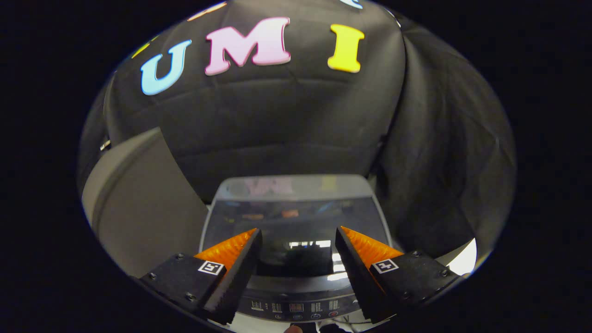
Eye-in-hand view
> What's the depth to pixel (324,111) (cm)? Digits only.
60.1
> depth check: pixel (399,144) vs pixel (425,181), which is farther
pixel (399,144)
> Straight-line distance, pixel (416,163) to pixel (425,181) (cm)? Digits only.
10.9
